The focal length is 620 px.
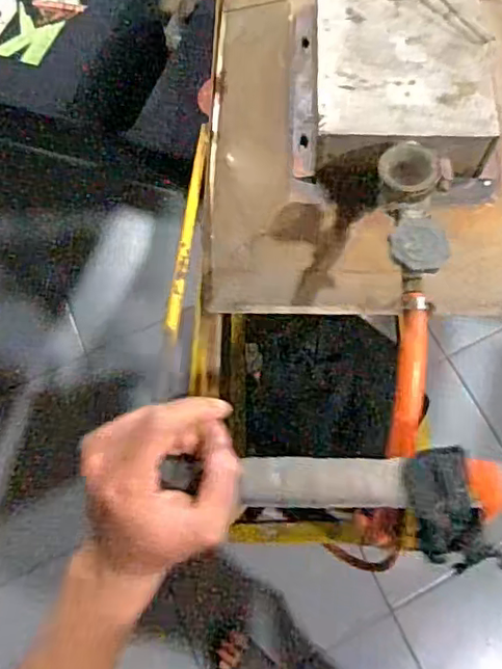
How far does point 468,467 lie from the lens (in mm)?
389

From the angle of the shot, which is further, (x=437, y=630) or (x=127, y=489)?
(x=437, y=630)

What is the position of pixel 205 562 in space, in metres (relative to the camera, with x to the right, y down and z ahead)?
(-0.091, 0.447, 1.353)

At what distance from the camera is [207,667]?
1.338m

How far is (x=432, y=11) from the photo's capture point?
51.2cm

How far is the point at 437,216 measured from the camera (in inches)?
21.58

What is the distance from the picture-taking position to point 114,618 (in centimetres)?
40.4

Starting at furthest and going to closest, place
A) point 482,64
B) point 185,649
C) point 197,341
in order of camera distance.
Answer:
point 185,649
point 197,341
point 482,64

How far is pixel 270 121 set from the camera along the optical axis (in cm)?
59.1

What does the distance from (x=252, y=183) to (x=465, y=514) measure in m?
0.348

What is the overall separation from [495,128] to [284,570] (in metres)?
1.128

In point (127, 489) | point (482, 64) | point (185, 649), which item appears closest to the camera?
point (127, 489)

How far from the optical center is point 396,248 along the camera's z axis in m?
0.423

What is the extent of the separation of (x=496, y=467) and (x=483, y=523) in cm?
3.2

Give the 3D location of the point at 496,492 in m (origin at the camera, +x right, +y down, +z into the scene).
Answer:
(0.146, 0.091, 0.386)

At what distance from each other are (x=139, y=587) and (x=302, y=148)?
37.5 centimetres

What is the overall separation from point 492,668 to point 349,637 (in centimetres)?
28.2

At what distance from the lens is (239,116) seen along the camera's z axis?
0.626 m

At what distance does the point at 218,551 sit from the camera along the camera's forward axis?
1.366 m

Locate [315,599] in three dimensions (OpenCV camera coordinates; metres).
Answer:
(0.136, 0.535, 1.396)

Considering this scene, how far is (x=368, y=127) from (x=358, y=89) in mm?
40

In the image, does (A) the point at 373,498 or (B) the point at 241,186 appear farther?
(B) the point at 241,186

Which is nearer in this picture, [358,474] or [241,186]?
[358,474]
